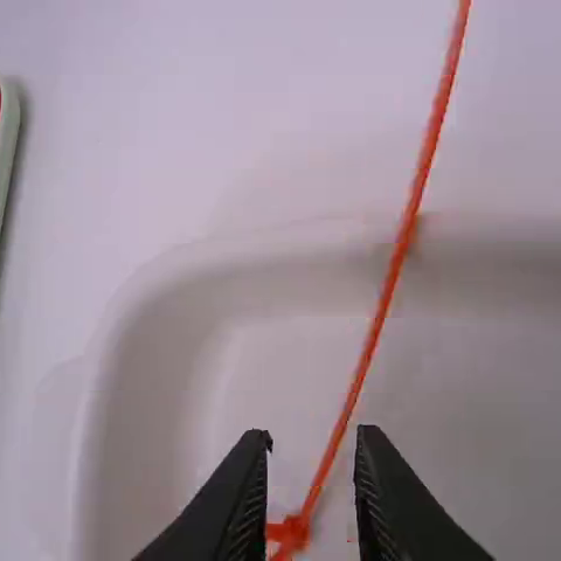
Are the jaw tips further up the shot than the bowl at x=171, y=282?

No.

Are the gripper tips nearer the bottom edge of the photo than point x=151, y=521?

No.

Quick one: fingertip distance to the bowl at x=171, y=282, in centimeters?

Close to 8.3 centimeters.

